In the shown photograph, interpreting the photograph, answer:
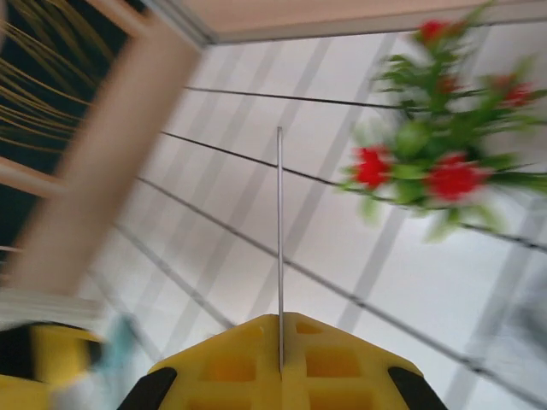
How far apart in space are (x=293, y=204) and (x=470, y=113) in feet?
0.733

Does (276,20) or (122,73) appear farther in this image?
(122,73)

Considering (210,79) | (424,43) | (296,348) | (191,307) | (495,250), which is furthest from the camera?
(210,79)

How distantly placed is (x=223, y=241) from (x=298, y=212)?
120 millimetres

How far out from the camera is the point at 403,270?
0.298 metres

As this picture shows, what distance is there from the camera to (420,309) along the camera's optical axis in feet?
0.914

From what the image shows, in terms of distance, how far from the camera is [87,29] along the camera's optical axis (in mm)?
592

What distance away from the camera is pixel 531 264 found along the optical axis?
24.4cm

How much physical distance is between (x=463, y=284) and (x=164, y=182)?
48.6 centimetres

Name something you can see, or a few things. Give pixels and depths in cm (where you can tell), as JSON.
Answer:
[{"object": "plant", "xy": [436, 162], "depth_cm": 19.7}, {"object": "thin strip", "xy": [279, 213]}]

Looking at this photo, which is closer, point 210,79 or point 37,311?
point 37,311

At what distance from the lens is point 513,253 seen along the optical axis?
0.253m

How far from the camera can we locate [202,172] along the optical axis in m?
0.533

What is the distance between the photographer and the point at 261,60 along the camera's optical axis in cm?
53.8

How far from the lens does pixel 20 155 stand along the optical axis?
1.903ft

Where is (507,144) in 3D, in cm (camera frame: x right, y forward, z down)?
(19.6, 28.0, -5.4)

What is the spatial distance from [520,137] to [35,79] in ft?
2.265

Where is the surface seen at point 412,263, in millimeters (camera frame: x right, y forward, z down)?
(122, 295, 48)
